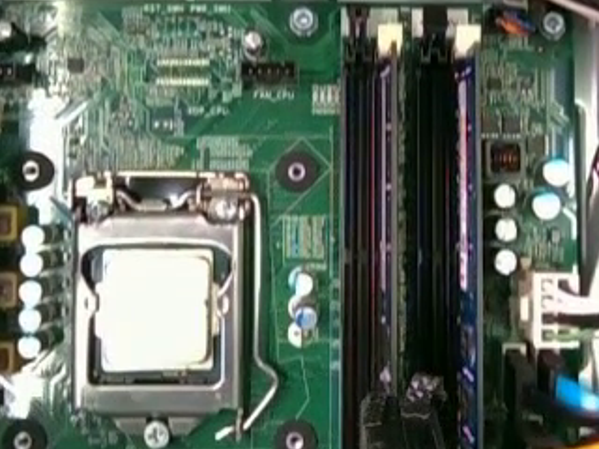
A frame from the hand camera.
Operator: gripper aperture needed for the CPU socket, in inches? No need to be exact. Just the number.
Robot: 2
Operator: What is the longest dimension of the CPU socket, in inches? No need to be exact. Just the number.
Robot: 3
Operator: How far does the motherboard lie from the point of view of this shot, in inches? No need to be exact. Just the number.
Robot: 8
